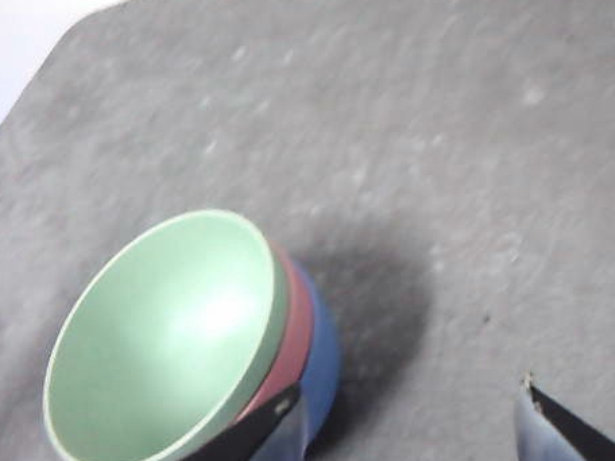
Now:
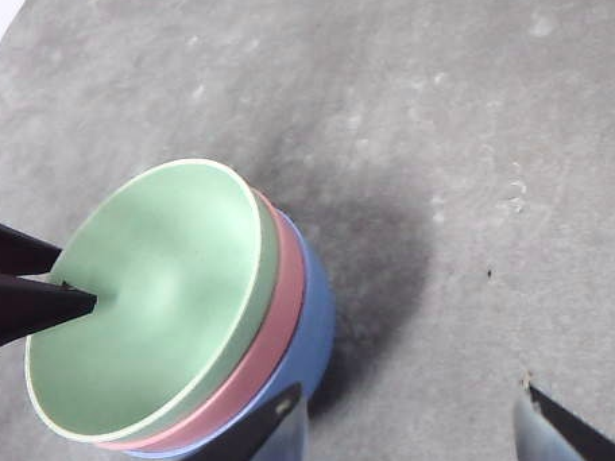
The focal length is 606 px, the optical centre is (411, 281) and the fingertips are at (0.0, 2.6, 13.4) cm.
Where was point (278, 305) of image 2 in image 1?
[288, 344]
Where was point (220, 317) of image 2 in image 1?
[232, 358]
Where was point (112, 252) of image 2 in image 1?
[129, 296]
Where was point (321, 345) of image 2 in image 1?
[327, 385]
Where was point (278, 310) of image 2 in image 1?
[288, 349]
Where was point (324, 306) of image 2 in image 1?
[330, 348]
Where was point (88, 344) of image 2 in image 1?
[104, 382]
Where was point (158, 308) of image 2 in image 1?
[172, 350]
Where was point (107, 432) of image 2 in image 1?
out of view
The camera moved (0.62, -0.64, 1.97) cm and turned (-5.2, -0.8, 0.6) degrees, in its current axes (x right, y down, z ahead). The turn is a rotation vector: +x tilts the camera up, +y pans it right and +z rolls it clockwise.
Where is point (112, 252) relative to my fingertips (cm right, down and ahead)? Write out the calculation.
In image 1: (129, 296)
Lens distortion: small
Corrected for the turn = (129, 296) rotated by (5.2, 0.8, -0.6) degrees = (139, 244)
Shift in x = 139 - 112 = 27 px
Pixels from centre = 139 - 411 = -272 px
Depth = (focal length * move right - pixels from centre * move ahead) / shift = (606 * 0.62 - (-272) * 1.97) / 27 = (375.72 - (-535.84)) / 27 = 911.56 / 27 = 33.8 cm
Right of the camera ≈ -16.5 cm
Down from the camera ≈ -1.6 cm
Offset = (right, down, depth) - fingertips = (-16.5, -1.6, 33.8) - (0.0, 2.6, 13.4) = (-16.5, -4.2, 20.4) cm
Between the fingers? no
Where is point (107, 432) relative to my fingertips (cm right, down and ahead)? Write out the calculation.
In image 1: out of view, so can't triangulate
Estimated depth ≈ 28.6 cm
Right of the camera = (x - centre x) * depth / focal length = (107 - 411) * 28.6 / 606 = -14.3 cm
Down from the camera = (y - centre y) * depth / focal length = (432 - 281) * 28.6 / 606 = 7.1 cm
Offset = (right, down, depth) - fingertips = (-14.3, 7.1, 28.6) - (0.0, 2.6, 13.4) = (-14.3, 4.5, 15.2) cm
Between the fingers? no
